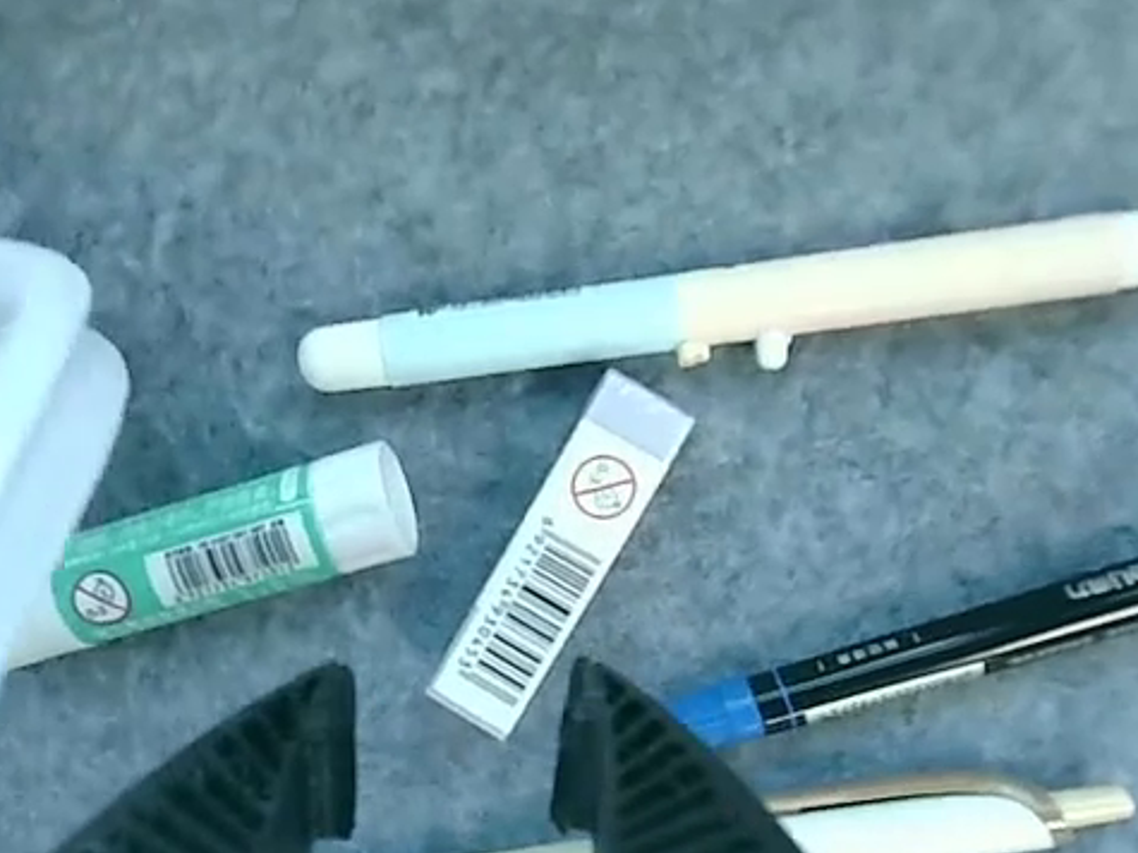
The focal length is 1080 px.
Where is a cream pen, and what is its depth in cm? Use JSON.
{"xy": [902, 835], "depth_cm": 17.2}
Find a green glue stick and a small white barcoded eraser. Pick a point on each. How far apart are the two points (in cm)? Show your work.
Green glue stick: pixel (231, 552), depth ~ 17.6 cm
Small white barcoded eraser: pixel (559, 552), depth ~ 17.0 cm
Difference in the image plane ~ 5.3 cm
Depth difference = 17.6 - 17.0 = 0.6 cm
Straight-line distance = sqrt(difference in the image plane**2 + depth difference**2) = sqrt(5.3**2 + 0.6**2) = 5.3 cm
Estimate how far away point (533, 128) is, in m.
0.18
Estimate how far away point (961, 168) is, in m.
0.17
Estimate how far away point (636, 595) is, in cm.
18.4
